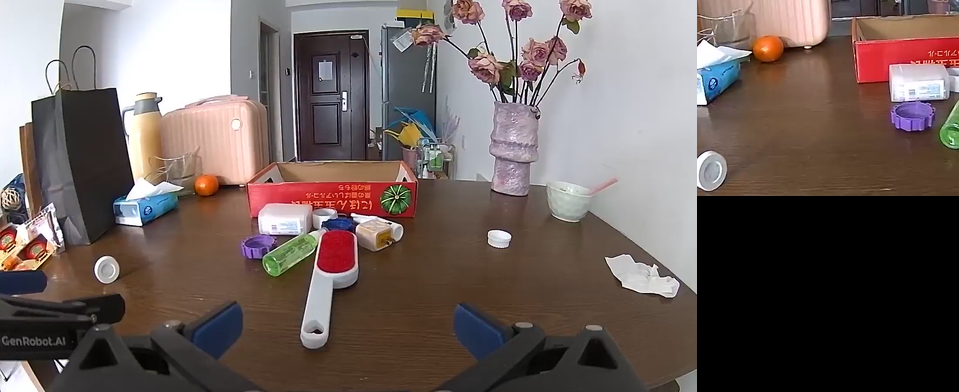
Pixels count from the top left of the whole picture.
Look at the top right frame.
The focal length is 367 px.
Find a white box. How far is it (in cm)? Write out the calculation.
Position in the image: (919, 81)
Opposite edges: (889, 83), (949, 83)
Size in the image = 949 - 889 = 60 px
True size ≈ 8.5 cm
Distance from the camera = focal length · true size / size in the image = 367 · 8.5 / 60 = 52.0 cm
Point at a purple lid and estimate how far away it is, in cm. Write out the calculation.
Position in the image: (913, 115)
Opposite edges: (891, 116), (934, 116)
Size in the image = 934 - 891 = 43 px
True size ≈ 5.1 cm
Distance from the camera = focal length · true size / size in the image = 367 · 5.1 / 43 = 43.5 cm
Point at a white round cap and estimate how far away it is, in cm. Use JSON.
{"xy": [709, 170], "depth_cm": 33.8}
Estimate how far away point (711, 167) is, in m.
0.341
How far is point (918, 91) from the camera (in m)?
0.510
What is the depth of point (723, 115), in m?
0.511
